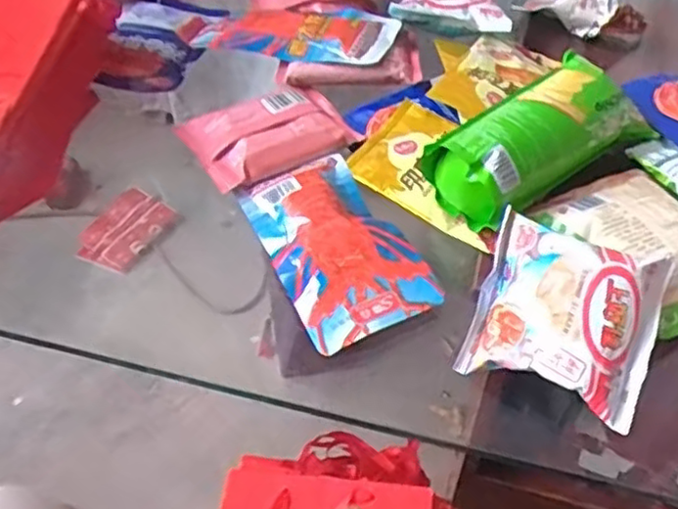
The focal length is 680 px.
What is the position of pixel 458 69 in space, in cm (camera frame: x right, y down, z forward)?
(10.8, -16.7, 61.8)

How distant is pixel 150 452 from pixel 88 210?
1.637ft

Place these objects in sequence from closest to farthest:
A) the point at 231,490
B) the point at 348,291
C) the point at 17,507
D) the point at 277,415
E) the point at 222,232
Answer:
the point at 17,507, the point at 348,291, the point at 231,490, the point at 277,415, the point at 222,232

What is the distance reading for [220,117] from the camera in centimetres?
58.4

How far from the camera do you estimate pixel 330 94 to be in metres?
1.058

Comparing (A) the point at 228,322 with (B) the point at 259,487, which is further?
(A) the point at 228,322

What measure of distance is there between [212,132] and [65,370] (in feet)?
1.914

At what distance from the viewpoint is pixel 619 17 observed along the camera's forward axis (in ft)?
2.225

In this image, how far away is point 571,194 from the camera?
21.55 inches

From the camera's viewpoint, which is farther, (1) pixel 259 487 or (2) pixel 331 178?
(1) pixel 259 487

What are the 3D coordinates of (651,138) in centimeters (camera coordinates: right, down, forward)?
(26.4, -9.8, 58.0)

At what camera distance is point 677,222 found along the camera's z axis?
0.497m

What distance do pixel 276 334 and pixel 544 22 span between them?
0.564m

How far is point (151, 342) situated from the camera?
1.175 metres

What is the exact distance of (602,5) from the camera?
0.684 metres

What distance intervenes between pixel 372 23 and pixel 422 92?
0.343 feet

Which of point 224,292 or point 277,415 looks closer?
point 277,415

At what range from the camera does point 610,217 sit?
1.633 ft

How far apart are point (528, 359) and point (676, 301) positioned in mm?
122

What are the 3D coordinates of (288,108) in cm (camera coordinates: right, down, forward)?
(-4.5, -13.0, 60.9)

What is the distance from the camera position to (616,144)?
559 millimetres

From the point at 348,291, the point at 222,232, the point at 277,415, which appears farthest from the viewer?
the point at 222,232

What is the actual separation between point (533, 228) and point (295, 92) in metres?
0.263
